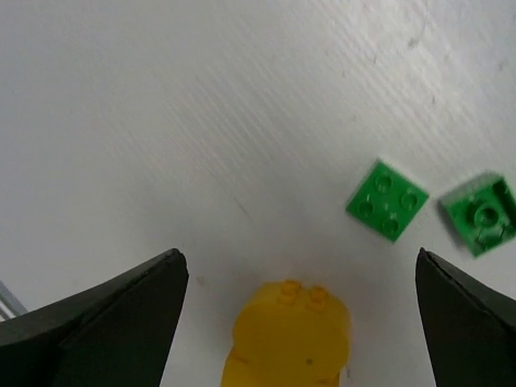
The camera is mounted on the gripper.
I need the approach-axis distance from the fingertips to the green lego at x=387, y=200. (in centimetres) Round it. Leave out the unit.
6
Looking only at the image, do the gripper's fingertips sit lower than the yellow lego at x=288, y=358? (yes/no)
no
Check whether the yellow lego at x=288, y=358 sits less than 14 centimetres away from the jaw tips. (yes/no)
yes
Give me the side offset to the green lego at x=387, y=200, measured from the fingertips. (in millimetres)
right 41
